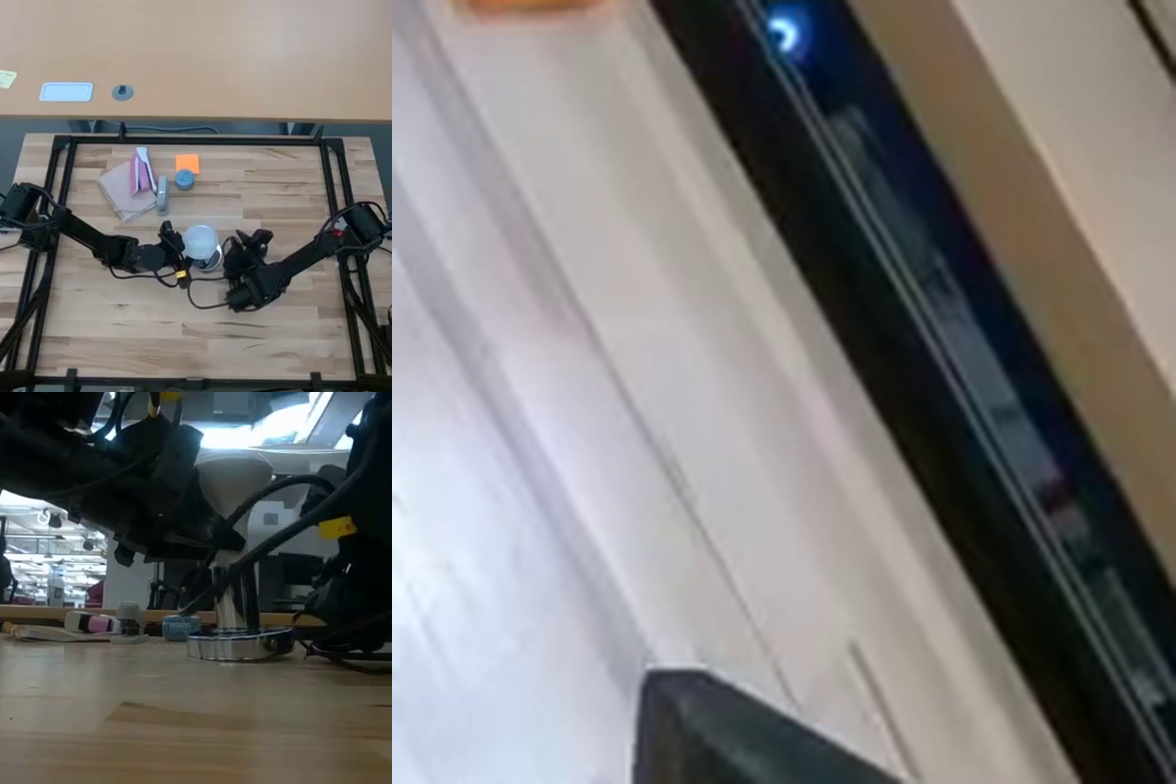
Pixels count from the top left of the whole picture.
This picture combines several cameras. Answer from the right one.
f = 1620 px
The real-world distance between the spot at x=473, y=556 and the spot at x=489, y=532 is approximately 0.3 inches.
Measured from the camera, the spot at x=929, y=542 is 16.7 inches away.
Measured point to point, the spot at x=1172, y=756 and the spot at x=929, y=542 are 3.5 inches apart.
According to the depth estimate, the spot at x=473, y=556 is 9.2 inches from the camera.
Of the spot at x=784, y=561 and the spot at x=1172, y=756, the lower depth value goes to the spot at x=784, y=561.
